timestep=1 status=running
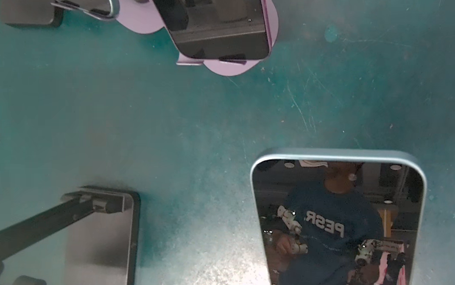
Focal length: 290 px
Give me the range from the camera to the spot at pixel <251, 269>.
~0.258 m
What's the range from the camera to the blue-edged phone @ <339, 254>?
~0.121 m
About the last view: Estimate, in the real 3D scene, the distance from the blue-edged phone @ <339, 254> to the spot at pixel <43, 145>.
~0.335 m
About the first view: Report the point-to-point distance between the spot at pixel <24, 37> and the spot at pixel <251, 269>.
~0.330 m
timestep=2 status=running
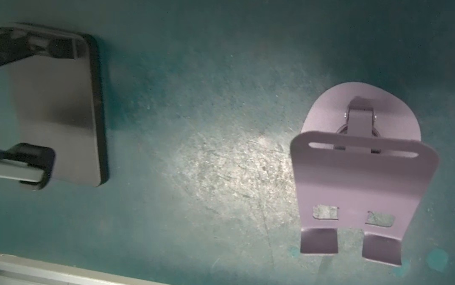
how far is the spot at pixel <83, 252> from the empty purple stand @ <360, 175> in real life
~0.296 m
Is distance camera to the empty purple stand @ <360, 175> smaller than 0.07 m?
no
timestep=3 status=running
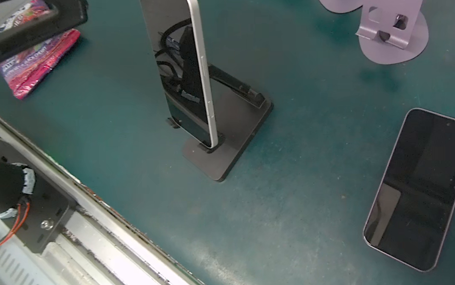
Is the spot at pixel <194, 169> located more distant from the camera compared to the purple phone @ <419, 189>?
yes
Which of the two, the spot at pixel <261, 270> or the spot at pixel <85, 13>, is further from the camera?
the spot at pixel <261, 270>
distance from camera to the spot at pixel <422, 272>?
~0.224 m
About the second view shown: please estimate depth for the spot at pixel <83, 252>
~0.323 m
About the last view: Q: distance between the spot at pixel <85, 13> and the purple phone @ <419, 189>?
~0.292 m
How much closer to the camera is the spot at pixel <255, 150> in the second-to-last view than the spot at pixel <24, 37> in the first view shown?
0.158 m
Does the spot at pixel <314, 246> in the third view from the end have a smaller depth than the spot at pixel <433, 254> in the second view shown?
yes
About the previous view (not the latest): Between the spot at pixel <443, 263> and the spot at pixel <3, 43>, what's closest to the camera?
the spot at pixel <443, 263>
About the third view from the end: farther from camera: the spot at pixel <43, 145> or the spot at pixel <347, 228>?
the spot at pixel <43, 145>
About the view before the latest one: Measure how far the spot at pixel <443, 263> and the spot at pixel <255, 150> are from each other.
~0.165 m
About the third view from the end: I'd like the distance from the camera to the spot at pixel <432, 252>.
~0.191 m
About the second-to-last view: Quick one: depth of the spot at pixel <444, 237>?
~0.175 m
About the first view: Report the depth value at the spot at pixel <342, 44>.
~0.230 m
